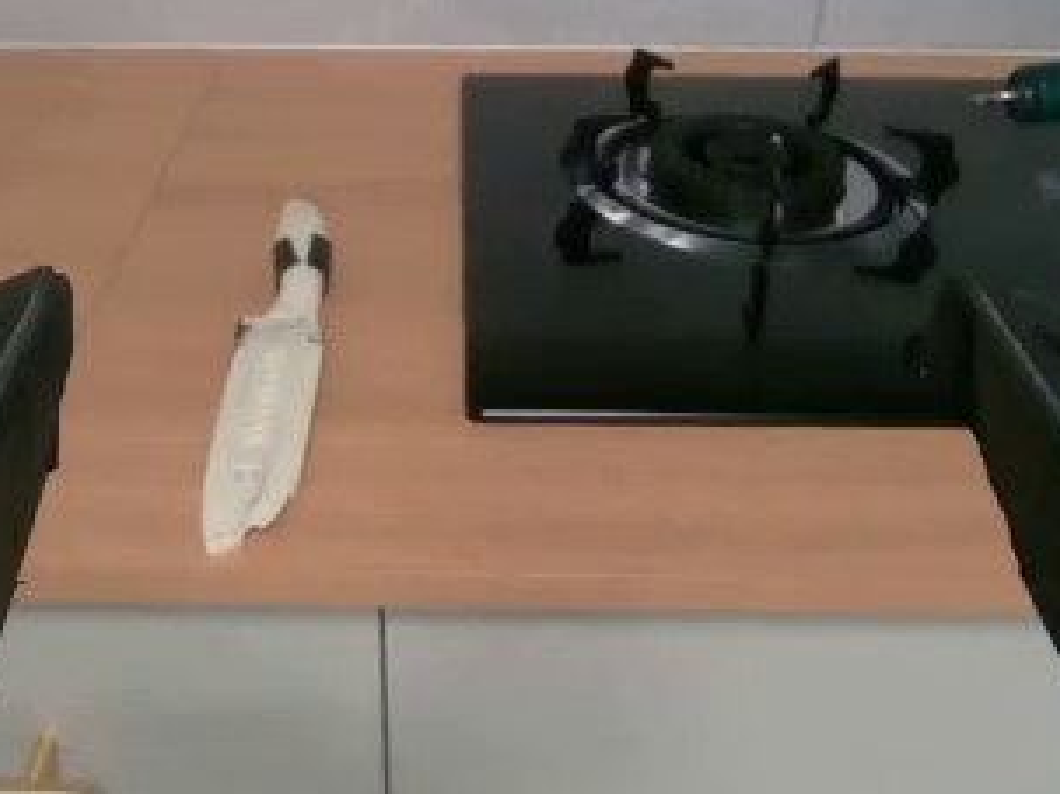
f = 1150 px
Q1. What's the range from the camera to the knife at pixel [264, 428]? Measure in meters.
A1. 0.482 m

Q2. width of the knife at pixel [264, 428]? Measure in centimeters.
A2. 4.0 cm

